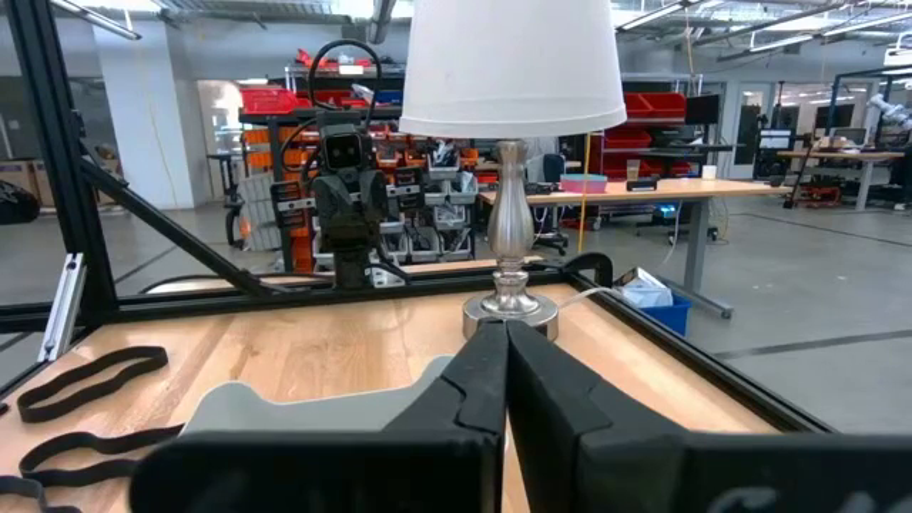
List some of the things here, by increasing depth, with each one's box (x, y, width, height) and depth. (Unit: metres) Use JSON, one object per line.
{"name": "black strap", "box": [0, 425, 184, 88], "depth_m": 0.326}
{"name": "table lamp", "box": [399, 0, 227, 341], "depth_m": 0.404}
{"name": "black strap", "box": [17, 346, 151, 77], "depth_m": 0.498}
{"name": "wooden desk", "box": [0, 294, 774, 219], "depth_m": 0.526}
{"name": "blue plastic bin", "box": [641, 294, 50, 42], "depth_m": 1.921}
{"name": "pink container", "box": [560, 174, 47, 20], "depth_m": 2.050}
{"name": "red storage bin", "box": [241, 87, 71, 27], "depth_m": 2.116}
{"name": "wooden desk", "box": [479, 178, 312, 140], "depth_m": 2.154}
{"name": "black computer monitor", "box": [685, 95, 35, 30], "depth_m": 3.308}
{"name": "red storage bin", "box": [641, 93, 46, 27], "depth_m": 3.357}
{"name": "red storage bin", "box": [624, 93, 26, 25], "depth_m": 3.378}
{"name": "red storage bin", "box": [604, 128, 47, 22], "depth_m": 3.527}
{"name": "wooden desk", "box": [777, 150, 126, 61], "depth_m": 4.111}
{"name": "black computer monitor", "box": [832, 128, 36, 17], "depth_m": 4.361}

